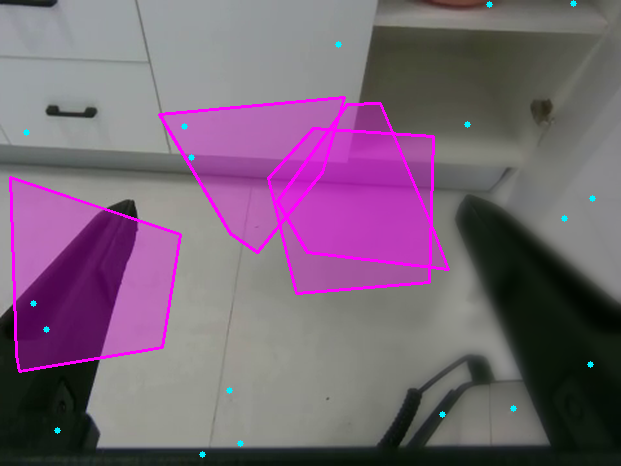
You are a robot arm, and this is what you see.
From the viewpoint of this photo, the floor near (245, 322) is 734 millimeters away.
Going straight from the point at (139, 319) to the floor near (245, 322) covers 189 millimeters.
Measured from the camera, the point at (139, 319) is 721 millimeters away.
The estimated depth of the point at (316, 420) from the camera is 642 millimeters.
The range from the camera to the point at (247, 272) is 802 millimeters.
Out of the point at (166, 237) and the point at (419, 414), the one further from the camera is the point at (166, 237).
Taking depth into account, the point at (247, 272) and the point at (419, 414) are 380 millimeters apart.
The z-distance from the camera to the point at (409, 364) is 714 millimeters.
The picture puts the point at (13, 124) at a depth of 810 millimeters.
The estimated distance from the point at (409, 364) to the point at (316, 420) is 183 millimeters.
